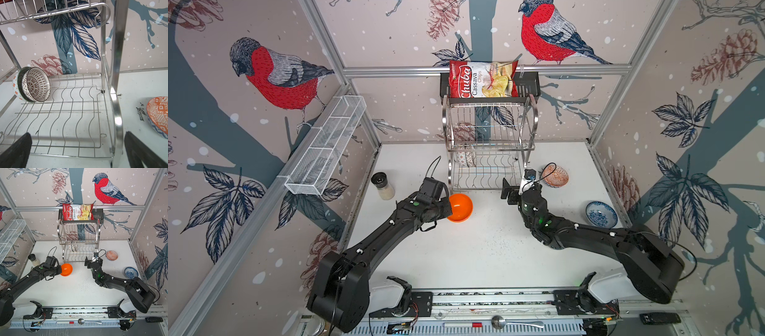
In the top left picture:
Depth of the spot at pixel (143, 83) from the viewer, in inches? 16.3 in from the camera.
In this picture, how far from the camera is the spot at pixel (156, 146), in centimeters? 24.5 cm or so.
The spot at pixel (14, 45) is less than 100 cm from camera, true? yep
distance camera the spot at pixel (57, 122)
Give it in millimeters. That's 310 mm.
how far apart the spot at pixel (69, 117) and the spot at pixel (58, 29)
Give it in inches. Best guess: 14.3 in.
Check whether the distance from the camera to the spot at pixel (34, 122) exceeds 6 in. yep
